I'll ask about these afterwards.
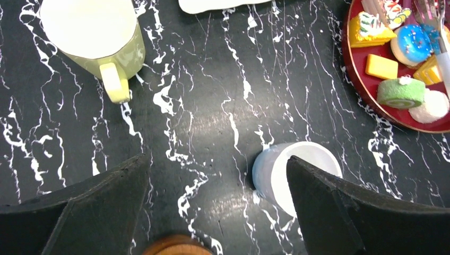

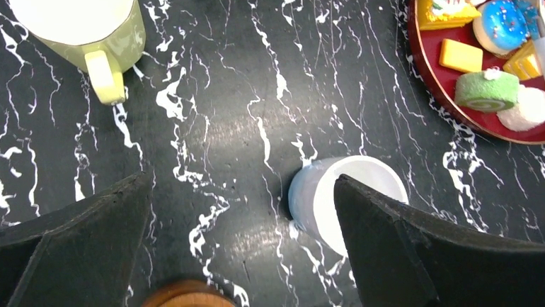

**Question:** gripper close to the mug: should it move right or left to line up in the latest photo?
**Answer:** left

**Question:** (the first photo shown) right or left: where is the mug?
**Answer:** left

